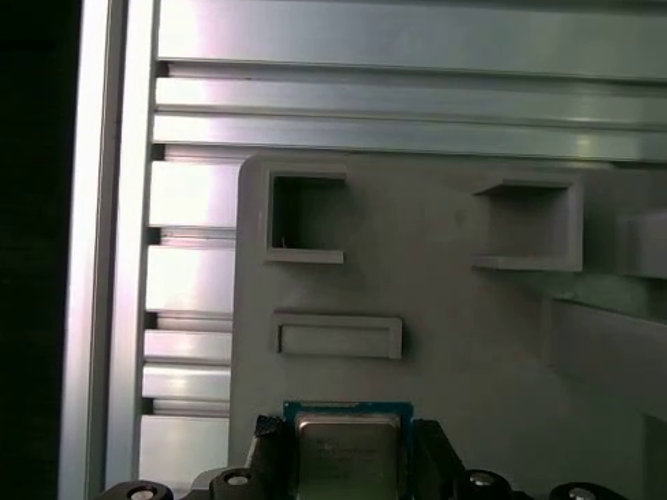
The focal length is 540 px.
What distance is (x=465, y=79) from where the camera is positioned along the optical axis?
258mm

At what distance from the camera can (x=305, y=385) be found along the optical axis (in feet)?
0.815

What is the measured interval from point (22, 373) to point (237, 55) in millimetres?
1073

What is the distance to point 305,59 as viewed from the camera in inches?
9.99

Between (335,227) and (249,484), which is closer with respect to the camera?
(249,484)

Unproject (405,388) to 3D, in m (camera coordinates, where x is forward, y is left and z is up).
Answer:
(0.250, -0.033, -0.063)

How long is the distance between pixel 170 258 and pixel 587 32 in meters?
0.228

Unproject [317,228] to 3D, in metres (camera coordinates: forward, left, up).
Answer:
(0.248, 0.007, 0.010)

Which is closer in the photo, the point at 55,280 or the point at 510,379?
the point at 510,379

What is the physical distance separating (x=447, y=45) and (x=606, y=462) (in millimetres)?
208

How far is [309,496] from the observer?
0.145 meters

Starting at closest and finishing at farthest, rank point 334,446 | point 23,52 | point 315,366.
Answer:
point 334,446 < point 315,366 < point 23,52

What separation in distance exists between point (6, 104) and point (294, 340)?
3.682ft

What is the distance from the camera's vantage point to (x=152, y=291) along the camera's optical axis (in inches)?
9.97

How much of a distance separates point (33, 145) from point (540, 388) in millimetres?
1130

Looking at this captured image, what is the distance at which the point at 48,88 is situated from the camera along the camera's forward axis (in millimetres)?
1081

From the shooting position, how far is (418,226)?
0.250 m

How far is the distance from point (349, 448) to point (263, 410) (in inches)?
4.40

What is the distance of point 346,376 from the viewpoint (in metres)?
0.249

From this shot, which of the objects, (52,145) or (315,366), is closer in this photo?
(315,366)

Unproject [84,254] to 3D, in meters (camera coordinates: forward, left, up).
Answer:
(0.251, 0.117, -0.002)

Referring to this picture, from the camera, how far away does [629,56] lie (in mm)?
259

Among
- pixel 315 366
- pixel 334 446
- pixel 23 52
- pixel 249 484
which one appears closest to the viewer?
pixel 249 484
